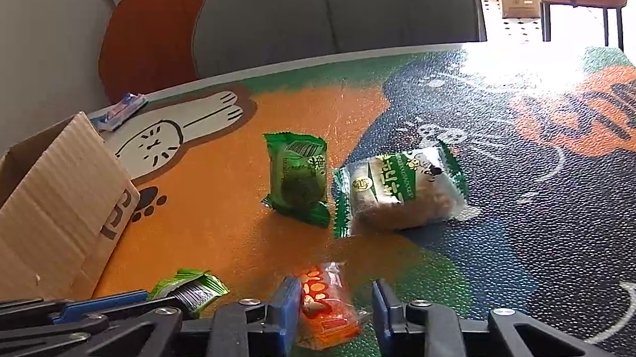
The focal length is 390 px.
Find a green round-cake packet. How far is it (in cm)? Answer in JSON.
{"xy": [299, 179], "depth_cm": 23.8}
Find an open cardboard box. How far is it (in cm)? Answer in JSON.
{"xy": [44, 204], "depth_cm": 20.6}
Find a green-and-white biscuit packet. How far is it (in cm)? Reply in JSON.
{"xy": [400, 189], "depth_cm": 21.4}
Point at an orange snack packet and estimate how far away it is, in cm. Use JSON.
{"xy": [328, 302], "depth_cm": 13.5}
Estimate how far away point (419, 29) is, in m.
0.511
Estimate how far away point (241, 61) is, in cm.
61.6
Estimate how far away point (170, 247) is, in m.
0.265
